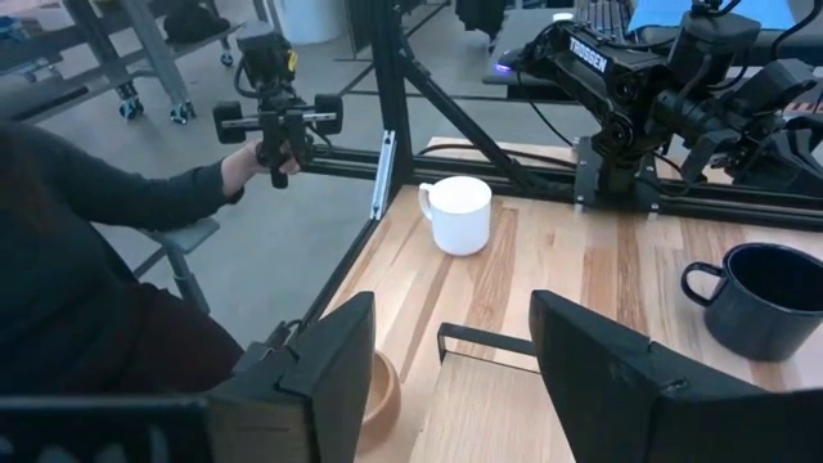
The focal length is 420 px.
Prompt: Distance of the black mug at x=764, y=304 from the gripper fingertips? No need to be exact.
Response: Around 45 centimeters

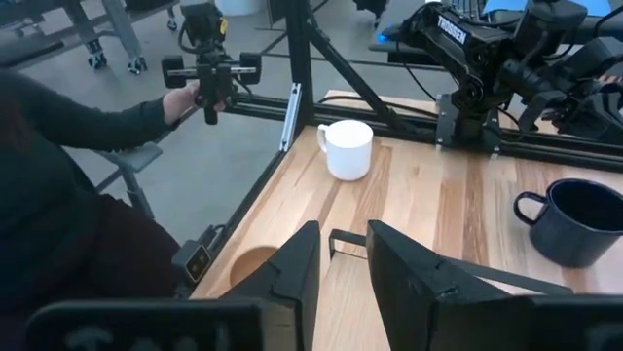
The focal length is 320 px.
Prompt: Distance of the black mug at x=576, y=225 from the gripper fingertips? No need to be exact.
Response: Around 45 centimeters

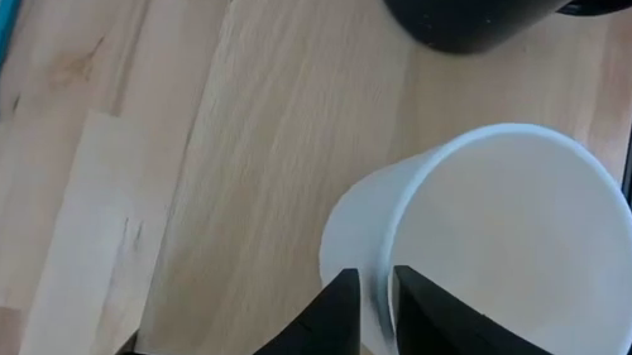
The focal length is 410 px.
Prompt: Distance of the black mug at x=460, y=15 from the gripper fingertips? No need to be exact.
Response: Around 13 centimeters

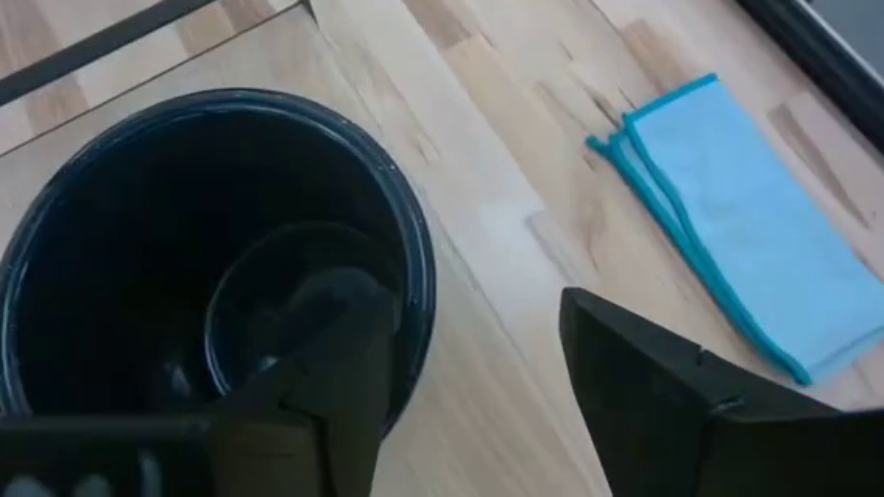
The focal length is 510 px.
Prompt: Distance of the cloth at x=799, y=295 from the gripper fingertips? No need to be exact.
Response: Around 31 centimeters

